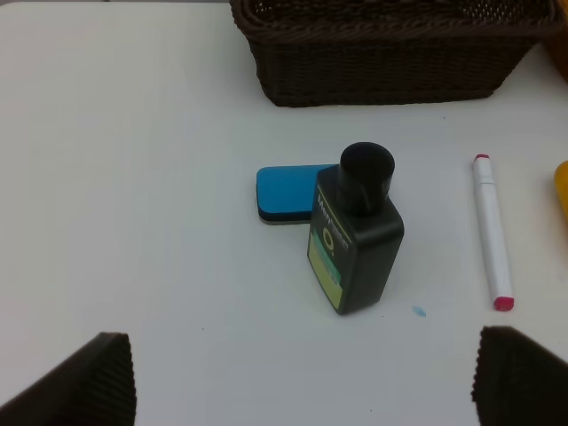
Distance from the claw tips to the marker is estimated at 33.7 centimetres.
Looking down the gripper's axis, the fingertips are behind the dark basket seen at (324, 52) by 37.2 centimetres.
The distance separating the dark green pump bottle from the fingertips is 20.5 centimetres.
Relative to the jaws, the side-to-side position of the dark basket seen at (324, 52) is 2.9 centimetres right.
